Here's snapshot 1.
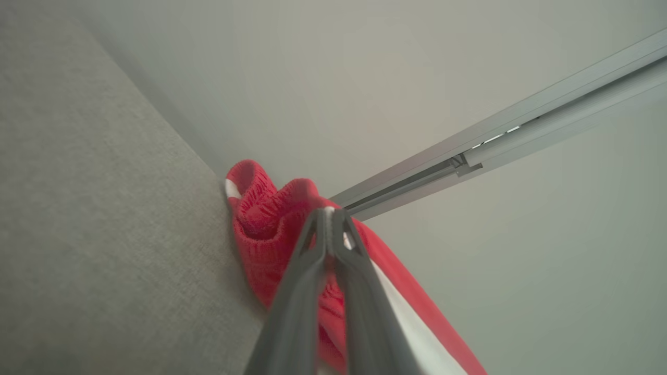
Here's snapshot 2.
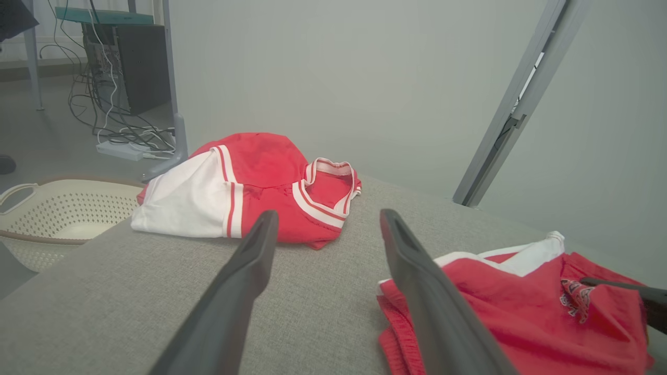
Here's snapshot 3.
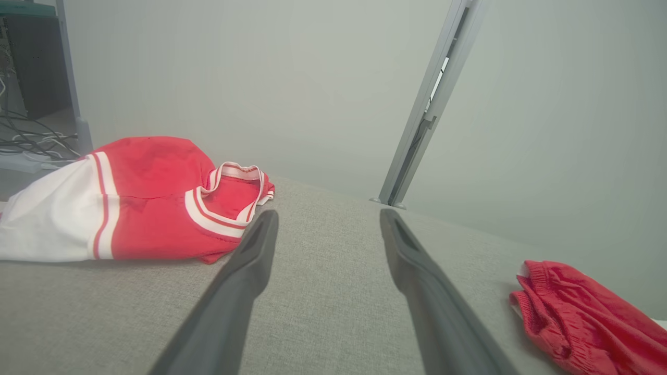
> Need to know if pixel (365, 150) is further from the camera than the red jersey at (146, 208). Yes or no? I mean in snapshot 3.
yes
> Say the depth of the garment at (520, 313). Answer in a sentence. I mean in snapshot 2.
Measured from the camera, the garment at (520, 313) is 0.20 m away.
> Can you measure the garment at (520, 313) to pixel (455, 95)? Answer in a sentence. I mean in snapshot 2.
distance from the garment at (520, 313) to pixel (455, 95) is roughly 0.53 m
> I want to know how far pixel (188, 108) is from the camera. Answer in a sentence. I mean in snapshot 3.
The depth of pixel (188, 108) is 0.68 m.
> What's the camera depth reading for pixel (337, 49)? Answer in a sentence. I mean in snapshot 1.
Pixel (337, 49) appears at a camera distance of 0.30 m.
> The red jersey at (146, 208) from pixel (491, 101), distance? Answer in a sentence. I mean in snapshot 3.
The segment joining the red jersey at (146, 208) and pixel (491, 101) has a length of 0.69 m.
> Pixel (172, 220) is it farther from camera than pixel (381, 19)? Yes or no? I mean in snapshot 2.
no
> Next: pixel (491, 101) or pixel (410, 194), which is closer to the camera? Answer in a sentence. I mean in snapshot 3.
Pixel (491, 101) and pixel (410, 194) differ in depth, and the closer of them is pixel (491, 101).
